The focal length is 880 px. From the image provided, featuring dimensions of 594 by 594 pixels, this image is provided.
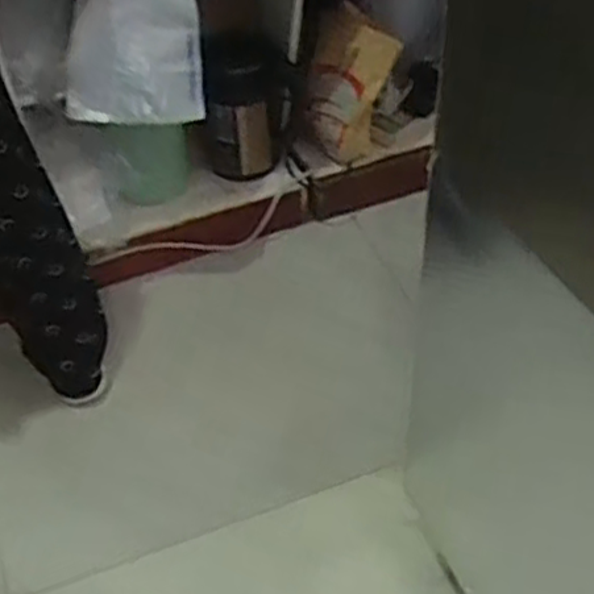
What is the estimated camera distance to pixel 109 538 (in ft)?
4.985

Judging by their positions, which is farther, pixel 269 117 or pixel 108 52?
pixel 269 117

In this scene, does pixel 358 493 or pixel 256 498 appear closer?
pixel 358 493

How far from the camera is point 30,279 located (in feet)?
4.493

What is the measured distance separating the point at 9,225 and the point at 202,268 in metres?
0.536

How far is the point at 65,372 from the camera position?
1.489 meters

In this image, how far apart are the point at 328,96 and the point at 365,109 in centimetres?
9.5

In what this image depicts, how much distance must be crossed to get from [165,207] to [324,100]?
38.7 centimetres

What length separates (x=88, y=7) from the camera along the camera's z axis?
1.345 meters

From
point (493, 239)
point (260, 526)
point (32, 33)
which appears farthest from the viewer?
point (32, 33)

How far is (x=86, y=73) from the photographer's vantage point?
55.51 inches

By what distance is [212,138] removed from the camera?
5.731 feet

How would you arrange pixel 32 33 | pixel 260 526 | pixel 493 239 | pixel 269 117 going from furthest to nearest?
pixel 269 117, pixel 32 33, pixel 260 526, pixel 493 239

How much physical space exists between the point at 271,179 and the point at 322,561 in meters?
0.870

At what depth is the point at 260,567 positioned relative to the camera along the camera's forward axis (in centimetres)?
130.9

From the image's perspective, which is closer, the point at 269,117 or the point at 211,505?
the point at 211,505

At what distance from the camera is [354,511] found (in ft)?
4.420

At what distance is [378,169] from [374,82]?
0.855 feet

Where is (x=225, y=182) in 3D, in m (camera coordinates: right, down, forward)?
(-0.152, -0.245, 1.865)

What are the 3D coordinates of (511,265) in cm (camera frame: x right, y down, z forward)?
(18.3, -2.7, 74.8)

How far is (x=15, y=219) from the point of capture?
1298 mm

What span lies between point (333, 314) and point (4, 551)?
0.688m

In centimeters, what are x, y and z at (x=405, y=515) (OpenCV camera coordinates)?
(16.4, 33.1, 133.0)
